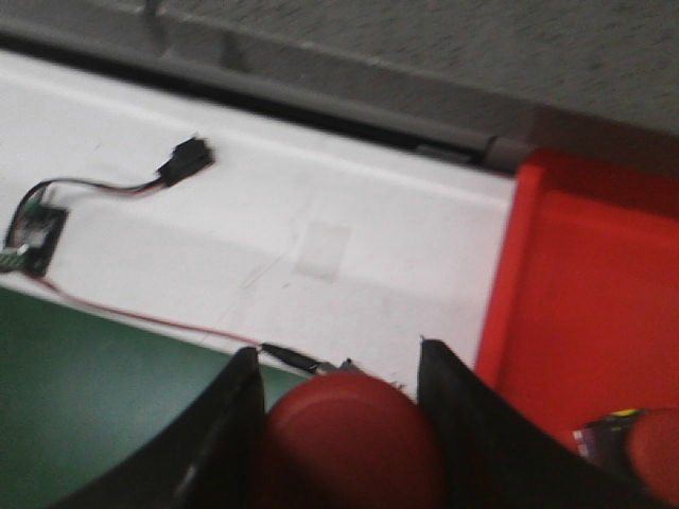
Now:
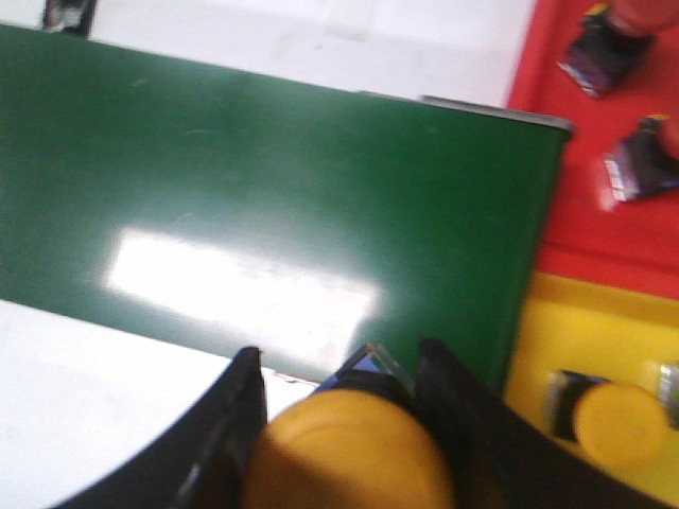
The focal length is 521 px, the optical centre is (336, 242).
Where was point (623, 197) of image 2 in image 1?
hidden
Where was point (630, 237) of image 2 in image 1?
out of view
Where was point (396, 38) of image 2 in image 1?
[363, 282]
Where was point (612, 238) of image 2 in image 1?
out of view
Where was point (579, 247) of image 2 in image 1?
out of view
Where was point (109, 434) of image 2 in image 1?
out of view
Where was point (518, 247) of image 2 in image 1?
out of view
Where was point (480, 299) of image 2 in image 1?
out of view
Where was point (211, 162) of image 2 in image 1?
hidden
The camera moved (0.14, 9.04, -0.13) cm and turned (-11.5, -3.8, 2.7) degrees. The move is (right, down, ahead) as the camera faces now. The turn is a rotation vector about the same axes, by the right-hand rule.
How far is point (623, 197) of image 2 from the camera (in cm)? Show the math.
Same point in image 1: hidden, so can't triangulate
Estimated depth ≈ 31.0 cm
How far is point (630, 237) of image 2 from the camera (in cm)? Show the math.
Same point in image 1: out of view, so can't triangulate
Estimated depth ≈ 31.0 cm
